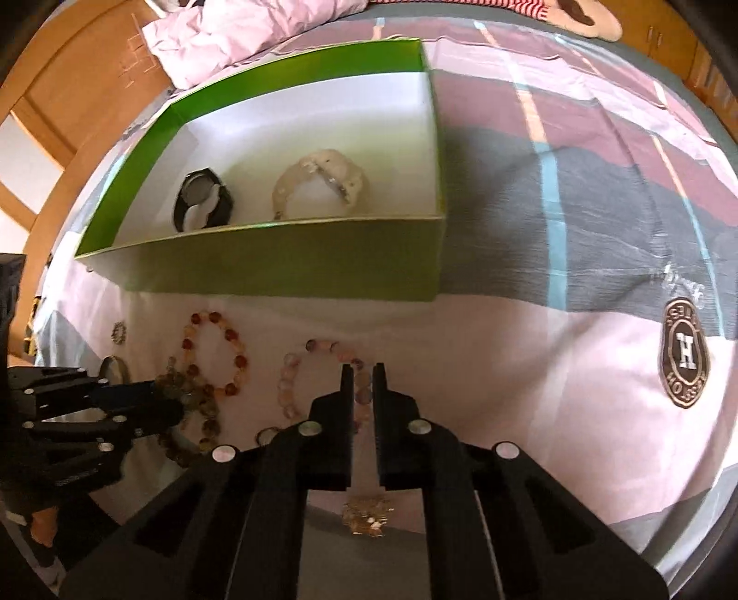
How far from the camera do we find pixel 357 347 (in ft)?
0.49

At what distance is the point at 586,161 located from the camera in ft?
0.54

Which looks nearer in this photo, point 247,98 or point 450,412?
point 450,412

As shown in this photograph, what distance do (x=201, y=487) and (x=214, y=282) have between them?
131 mm

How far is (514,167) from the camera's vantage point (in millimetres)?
173

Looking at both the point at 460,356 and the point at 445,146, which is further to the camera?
the point at 445,146

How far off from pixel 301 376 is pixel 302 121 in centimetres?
23.7

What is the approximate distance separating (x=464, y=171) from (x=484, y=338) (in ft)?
0.39

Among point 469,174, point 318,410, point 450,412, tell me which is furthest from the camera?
point 469,174

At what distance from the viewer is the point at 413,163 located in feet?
0.62

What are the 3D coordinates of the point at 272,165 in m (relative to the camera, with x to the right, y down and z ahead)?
(-0.080, -0.117, 0.218)

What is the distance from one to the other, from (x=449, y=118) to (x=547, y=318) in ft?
0.61

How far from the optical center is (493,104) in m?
0.21

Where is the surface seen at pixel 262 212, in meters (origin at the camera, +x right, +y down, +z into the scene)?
(-0.077, -0.067, 0.198)

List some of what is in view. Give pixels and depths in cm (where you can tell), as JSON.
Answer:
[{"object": "pale watch", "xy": [323, 185]}, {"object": "green box", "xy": [286, 268], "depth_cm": 13.0}, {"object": "red-and-cream bead bracelet", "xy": [217, 356]}, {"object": "black watch", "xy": [203, 203], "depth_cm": 22.0}, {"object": "patterned bedsheet", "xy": [577, 208], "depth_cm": 15.3}, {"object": "pale pink bead bracelet", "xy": [295, 379]}]

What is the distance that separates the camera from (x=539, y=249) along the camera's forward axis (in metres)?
0.15

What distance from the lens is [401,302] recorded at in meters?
0.15

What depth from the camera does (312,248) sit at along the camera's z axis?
11.0 centimetres
